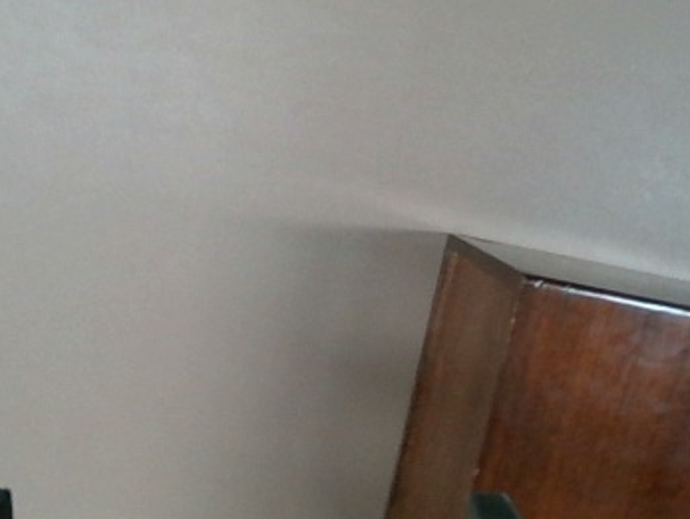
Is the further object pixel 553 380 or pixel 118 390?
pixel 118 390

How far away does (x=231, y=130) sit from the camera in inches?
23.98

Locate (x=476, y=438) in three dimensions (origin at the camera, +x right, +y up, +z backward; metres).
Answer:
(0.073, -0.101, -0.445)

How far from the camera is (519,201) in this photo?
2.068 ft

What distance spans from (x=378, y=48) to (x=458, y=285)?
19.7 centimetres

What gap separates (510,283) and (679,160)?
0.896 ft

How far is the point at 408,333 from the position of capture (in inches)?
25.18

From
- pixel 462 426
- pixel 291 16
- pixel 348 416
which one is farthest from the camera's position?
pixel 348 416

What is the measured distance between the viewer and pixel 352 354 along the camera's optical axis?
2.098 ft

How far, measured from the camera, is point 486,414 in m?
0.437

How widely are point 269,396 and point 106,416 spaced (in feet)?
0.452

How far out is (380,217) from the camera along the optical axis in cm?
62.5

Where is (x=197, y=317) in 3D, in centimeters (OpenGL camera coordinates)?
(-12.1, -4.7, -62.8)

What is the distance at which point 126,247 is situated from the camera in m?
0.617

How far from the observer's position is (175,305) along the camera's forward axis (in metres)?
0.626

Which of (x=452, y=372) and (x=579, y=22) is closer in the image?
(x=452, y=372)

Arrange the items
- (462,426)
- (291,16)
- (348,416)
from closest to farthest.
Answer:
(462,426), (291,16), (348,416)

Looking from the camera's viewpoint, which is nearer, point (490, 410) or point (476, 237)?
point (490, 410)

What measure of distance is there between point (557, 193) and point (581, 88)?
0.085 meters

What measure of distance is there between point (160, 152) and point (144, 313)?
132mm

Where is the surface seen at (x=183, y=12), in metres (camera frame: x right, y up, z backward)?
(-0.127, 0.194, -0.595)

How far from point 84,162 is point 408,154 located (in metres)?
0.260

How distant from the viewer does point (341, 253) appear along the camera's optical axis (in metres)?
0.628
